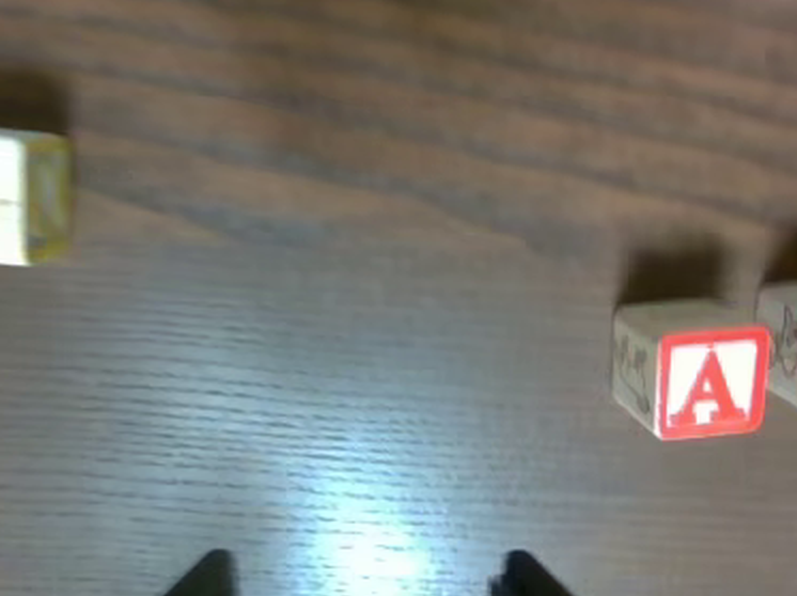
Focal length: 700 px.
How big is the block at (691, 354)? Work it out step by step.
Physical size ≈ 3.9 cm
Edges: (691, 302), (691, 438)
Size in pixels = 438 − 302 = 136 px
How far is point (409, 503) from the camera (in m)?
0.220
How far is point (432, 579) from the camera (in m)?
0.229
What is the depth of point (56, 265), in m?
0.192
